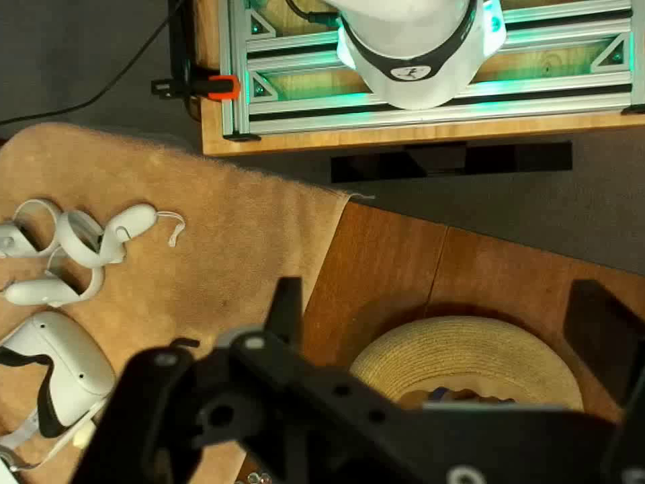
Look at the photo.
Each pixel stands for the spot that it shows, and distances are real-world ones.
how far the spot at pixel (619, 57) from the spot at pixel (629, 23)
Around 0.032 m
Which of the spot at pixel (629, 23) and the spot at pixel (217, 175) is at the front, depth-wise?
The spot at pixel (629, 23)
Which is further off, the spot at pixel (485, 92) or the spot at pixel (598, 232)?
The spot at pixel (598, 232)
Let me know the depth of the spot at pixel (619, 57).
Around 0.502 m
